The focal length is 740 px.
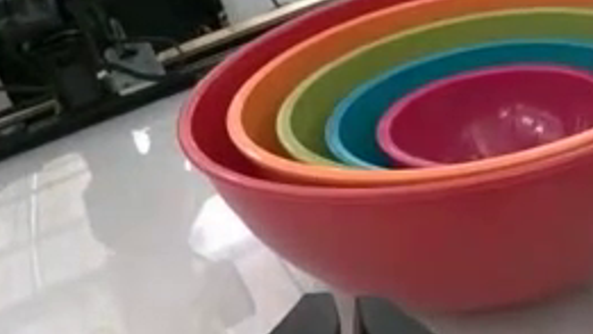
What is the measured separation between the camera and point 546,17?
1.339ft

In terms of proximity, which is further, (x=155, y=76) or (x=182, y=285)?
(x=155, y=76)

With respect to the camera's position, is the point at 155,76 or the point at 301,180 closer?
the point at 301,180

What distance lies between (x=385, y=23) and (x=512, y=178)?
0.214 metres

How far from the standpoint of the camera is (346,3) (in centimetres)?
45.3

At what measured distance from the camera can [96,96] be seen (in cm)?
76.0

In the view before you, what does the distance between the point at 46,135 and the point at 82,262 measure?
0.279 metres

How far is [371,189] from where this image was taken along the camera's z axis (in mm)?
266

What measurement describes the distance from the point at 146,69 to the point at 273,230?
54.2 centimetres

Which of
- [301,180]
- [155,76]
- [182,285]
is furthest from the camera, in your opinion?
[155,76]

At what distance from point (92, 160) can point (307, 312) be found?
1.999 feet

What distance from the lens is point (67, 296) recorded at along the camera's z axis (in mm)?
471

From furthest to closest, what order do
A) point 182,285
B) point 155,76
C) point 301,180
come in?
1. point 155,76
2. point 182,285
3. point 301,180

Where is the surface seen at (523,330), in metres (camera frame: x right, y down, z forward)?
(0.101, 0.073, 0.329)

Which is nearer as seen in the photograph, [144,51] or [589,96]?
[589,96]

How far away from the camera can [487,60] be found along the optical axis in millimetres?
426

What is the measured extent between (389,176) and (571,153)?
0.212ft

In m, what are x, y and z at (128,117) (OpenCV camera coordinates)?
(-0.172, -0.051, 0.747)

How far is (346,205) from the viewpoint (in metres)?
0.268

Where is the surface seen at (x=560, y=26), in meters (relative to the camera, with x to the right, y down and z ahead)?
(0.140, -0.075, 0.402)

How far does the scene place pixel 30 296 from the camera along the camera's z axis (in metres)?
0.484

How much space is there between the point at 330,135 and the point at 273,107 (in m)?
0.037

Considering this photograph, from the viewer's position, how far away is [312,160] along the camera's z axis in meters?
0.338
